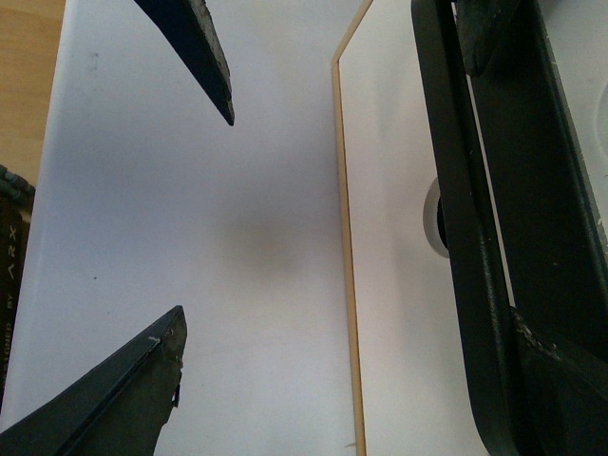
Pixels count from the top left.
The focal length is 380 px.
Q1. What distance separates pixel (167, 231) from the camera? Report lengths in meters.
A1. 0.234 m

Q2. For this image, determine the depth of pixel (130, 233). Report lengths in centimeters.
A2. 22.7 cm

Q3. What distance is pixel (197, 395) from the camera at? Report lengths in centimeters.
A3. 21.3 cm

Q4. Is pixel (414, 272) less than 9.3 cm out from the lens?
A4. no

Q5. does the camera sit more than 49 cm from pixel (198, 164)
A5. no

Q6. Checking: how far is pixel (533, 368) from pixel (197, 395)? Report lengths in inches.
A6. 7.1 in

